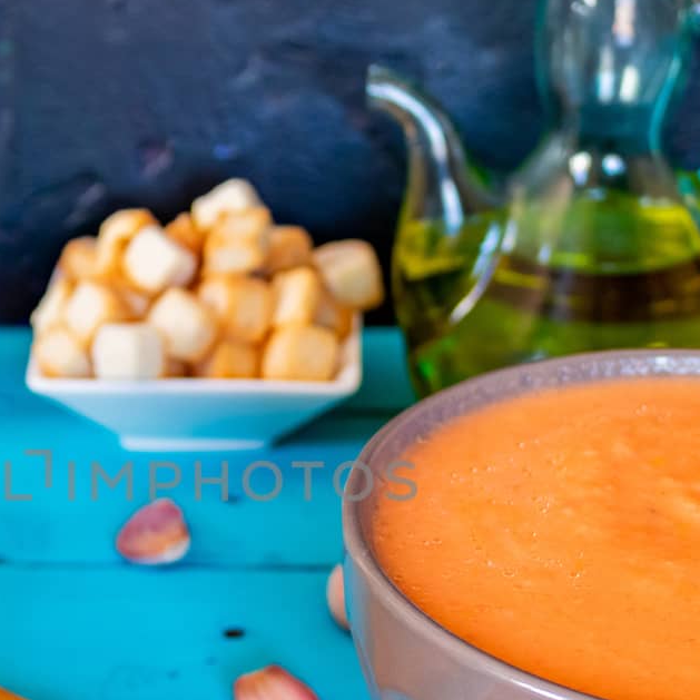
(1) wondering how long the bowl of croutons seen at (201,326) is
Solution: 110 mm
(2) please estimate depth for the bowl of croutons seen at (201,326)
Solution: 837 mm
